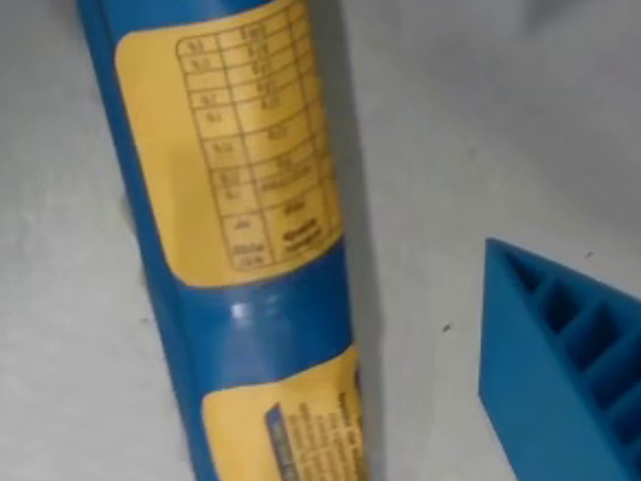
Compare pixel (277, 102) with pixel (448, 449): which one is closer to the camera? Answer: Pixel (277, 102) is closer to the camera.
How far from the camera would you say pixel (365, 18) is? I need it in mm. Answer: Its depth is about 250 millimetres.
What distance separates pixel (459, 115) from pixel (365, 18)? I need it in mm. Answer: Approximately 27 millimetres.
